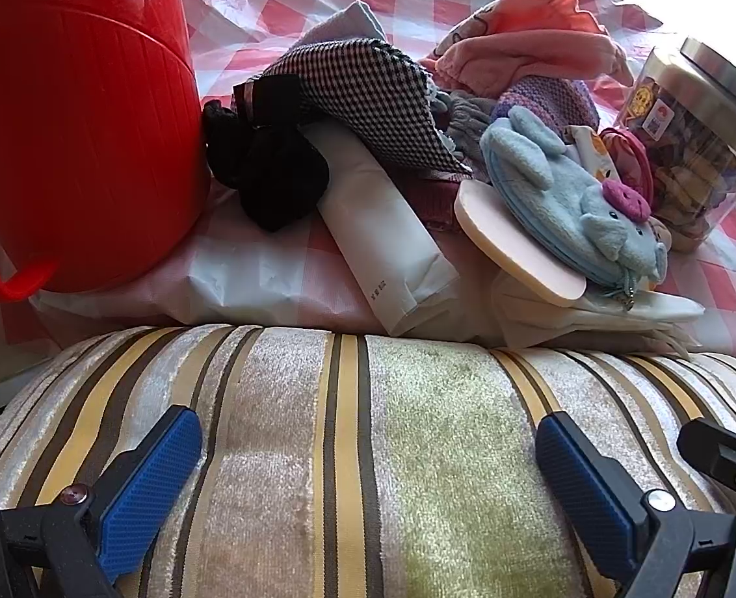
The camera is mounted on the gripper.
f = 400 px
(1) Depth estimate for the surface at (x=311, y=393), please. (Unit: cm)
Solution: 12.7
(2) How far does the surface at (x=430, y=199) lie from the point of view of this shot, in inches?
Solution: 9.0
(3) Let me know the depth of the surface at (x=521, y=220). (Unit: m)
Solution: 0.181
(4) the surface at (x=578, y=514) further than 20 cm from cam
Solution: no
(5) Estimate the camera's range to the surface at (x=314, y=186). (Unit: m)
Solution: 0.204
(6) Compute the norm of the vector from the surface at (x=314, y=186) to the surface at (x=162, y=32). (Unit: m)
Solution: 0.112
